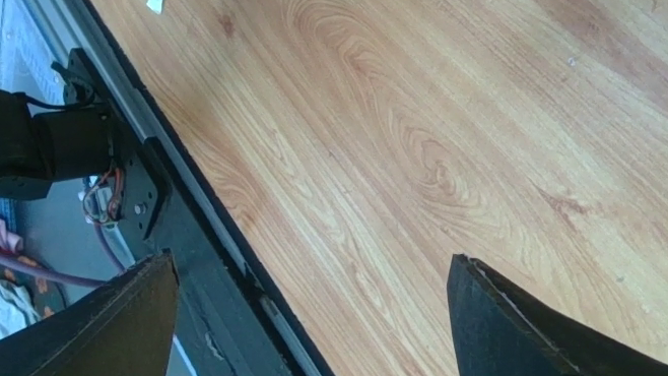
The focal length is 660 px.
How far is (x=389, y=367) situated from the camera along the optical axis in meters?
0.384

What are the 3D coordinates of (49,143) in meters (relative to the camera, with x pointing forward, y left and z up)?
(0.549, 0.243, 0.038)

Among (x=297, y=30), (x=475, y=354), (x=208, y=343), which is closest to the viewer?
(x=475, y=354)

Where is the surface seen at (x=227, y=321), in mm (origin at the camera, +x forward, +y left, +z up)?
(510, 84, -105)

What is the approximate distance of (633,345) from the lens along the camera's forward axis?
27.0cm

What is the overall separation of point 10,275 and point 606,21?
841 millimetres

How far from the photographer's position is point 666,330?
259 millimetres

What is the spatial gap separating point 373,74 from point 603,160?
0.435ft

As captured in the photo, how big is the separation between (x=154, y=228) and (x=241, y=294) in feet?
0.432

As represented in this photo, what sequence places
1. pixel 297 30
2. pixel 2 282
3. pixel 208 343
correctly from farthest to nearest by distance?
1. pixel 2 282
2. pixel 208 343
3. pixel 297 30

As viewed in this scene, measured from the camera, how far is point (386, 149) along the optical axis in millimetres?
356

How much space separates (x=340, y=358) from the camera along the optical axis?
1.372 ft

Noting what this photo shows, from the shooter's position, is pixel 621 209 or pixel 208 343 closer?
pixel 621 209

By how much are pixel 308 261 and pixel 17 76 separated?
1.810 feet

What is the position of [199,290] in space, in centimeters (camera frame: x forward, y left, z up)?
(53.4, 11.1, -8.4)

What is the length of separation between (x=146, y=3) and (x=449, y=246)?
337mm

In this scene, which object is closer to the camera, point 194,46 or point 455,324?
point 455,324

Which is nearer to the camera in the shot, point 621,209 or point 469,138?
point 621,209

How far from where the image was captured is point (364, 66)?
0.356 metres

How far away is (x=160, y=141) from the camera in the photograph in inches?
21.62

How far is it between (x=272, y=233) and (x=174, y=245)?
144 mm

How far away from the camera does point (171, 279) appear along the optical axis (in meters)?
0.145

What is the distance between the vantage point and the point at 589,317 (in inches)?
11.14
